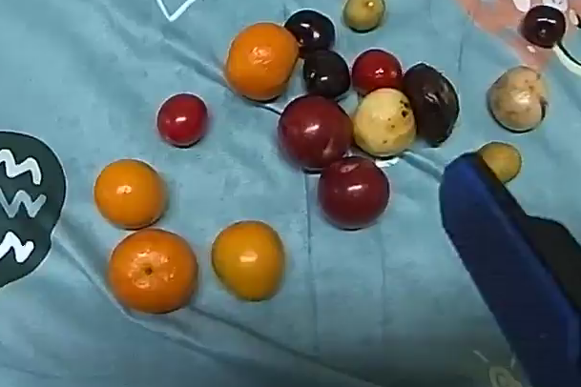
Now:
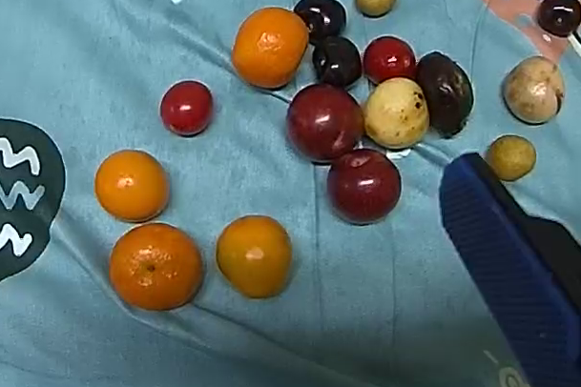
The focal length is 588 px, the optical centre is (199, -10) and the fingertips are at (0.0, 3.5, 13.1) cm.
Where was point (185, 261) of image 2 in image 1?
[181, 264]
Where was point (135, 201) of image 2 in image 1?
[133, 208]
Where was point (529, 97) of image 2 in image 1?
[513, 105]
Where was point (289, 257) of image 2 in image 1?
[282, 261]
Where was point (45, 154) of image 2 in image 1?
[46, 165]
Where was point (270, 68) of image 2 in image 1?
[262, 80]
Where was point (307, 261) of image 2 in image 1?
[300, 264]
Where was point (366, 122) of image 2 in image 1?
[355, 131]
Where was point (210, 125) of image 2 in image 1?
[204, 136]
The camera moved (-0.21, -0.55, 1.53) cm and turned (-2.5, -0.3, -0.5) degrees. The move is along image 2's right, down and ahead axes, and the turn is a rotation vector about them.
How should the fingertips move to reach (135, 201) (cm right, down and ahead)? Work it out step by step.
Same point in image 1: (133, 208)
Lens distortion: significant, but it mostly cancels in the depth
With the camera's turn undone = (133, 208) rotated by (2.5, 0.3, 0.5) degrees = (135, 179)
Parallax in y = 179 - 201 = -22 px
Pixels from centre = 179 - (-10) = 189 px
Depth = (focal length * move down - pixels from centre * move ahead) / parallax = (588 * (-0.55) - 189 * 1.53) / (-22) = (-323.4 - 289.17) / (-22) = -612.57 / (-22) = 27.8 cm
Right of the camera ~ -3.2 cm
Down from the camera ~ 10.5 cm
From the fingertips = (right, down, depth) - fingertips = (-3.2, 10.5, 27.8) - (0.0, 3.5, 13.1) = (-3.2, 7.0, 14.7) cm
Is that point where the fingertips would close? no
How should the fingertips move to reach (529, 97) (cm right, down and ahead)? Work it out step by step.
Same point in image 1: (513, 105)
Lens distortion: too large to triangulate
Depth by eye ~ 30.5 cm
Right of the camera ~ 19.5 cm
Down from the camera ~ 6.4 cm
From the fingertips = (right, down, depth) - fingertips = (19.5, 6.4, 30.5) - (0.0, 3.5, 13.1) = (19.5, 2.9, 17.4) cm
Is that point where the fingertips would close? no
